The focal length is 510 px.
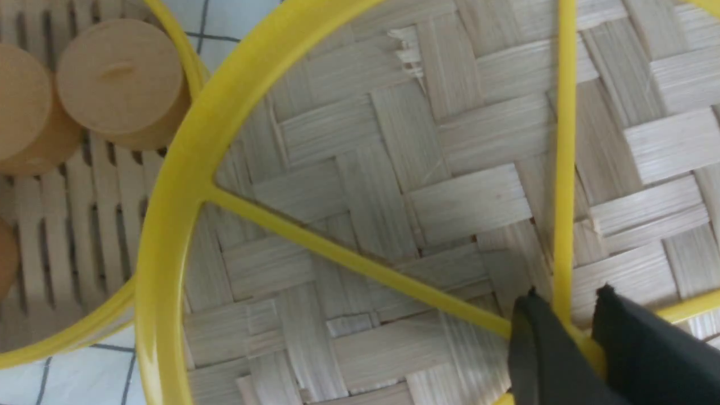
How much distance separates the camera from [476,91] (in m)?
0.14

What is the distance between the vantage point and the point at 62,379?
0.997 ft

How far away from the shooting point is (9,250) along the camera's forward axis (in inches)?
11.12

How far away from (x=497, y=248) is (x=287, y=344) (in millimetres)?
63

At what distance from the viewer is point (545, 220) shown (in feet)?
0.44

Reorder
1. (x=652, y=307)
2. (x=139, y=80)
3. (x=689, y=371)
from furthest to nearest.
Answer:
1. (x=139, y=80)
2. (x=652, y=307)
3. (x=689, y=371)

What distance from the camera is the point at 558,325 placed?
9.4 cm

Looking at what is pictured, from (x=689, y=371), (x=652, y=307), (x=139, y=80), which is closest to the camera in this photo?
(x=689, y=371)

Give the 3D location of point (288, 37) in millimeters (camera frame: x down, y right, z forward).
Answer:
(-46, -20, 146)

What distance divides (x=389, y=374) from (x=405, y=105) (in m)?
0.07

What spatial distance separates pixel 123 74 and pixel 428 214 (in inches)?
7.93

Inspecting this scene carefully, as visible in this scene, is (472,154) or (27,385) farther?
(27,385)

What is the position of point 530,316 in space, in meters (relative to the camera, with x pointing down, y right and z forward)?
(0.022, 0.033, 0.098)

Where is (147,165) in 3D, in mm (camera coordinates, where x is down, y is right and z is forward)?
(-21, -123, 303)

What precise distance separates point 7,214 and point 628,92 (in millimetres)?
315

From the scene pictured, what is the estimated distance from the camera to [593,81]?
136 millimetres

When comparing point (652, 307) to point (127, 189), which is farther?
point (127, 189)

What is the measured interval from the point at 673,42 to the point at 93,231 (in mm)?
293

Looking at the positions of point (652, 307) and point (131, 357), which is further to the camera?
point (131, 357)

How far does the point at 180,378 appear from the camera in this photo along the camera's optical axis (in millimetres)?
147

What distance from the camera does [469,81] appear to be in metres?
0.14

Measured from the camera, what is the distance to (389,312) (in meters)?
0.14

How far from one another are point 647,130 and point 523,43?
40 mm
